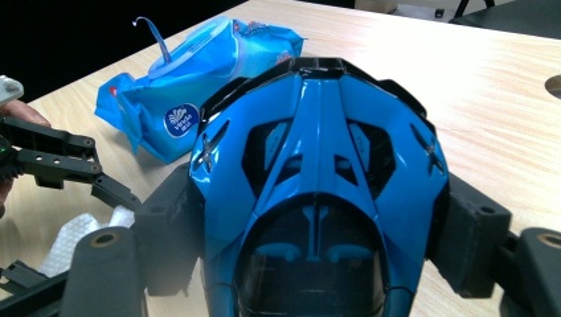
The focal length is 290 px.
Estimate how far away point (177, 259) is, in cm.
6.9
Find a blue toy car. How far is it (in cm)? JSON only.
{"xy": [318, 192], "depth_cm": 6.2}
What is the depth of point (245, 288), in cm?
7.1
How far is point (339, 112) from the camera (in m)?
0.06
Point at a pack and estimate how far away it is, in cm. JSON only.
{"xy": [199, 85], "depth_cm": 25.9}
